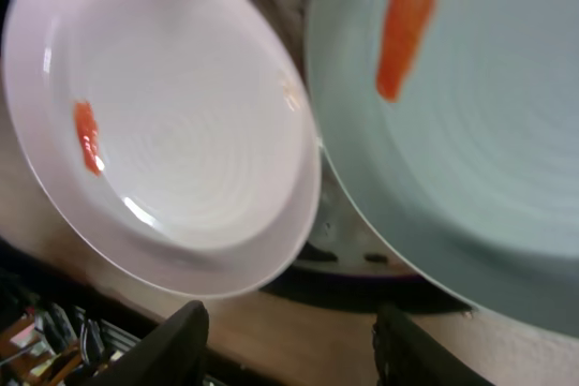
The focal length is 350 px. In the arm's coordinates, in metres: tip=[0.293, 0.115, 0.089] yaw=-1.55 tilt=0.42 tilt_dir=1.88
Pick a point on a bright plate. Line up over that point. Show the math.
Bright plate: at (195, 210)
Spot straight below the gripper: (357, 189)
Gap right in the picture ≈ -0.104 m
Gap up in the picture ≈ -0.048 m
Picture right, in the arm's axes = (cos(yaw), sin(yaw)) = (cos(-1.55), sin(-1.55)) = (0.021, -1.000)
Picture up, in the arm's axes = (-sin(yaw), cos(yaw)) = (1.000, 0.021)
Move = gap right * picture right + gap up * picture up = -0.104 * (0.021, -1.000) + (-0.048) * (1.000, 0.021) = (-0.050, 0.103) m
Target = tip + move = (0.293, 0.115) + (-0.050, 0.103) = (0.243, 0.218) m
Distance to move = sqrt((-0.050)^2 + 0.103^2) = 0.114 m
Lined up already (within 0.02 m)? 0.114 >= 0.02, so no
